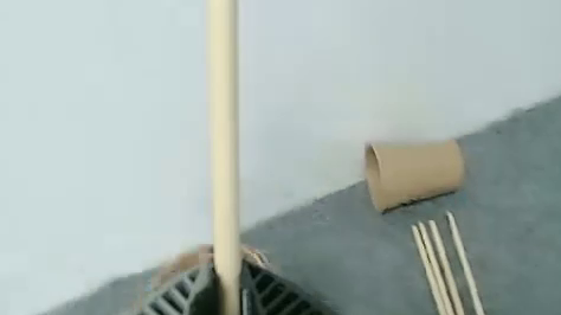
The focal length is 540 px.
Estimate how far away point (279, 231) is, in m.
0.48
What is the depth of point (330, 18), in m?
0.48
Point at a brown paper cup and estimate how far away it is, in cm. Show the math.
Position in the image: (405, 174)
Edges: (366, 177), (463, 174)
Apparent span = √((463 - 366)² + (177 - 174)²) = 97 px
Real span ≈ 8.7 cm
Distance from the camera = focal length · real span / apparent span = 540 · 8.7 / 97 = 48.4 cm
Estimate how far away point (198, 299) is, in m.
0.11
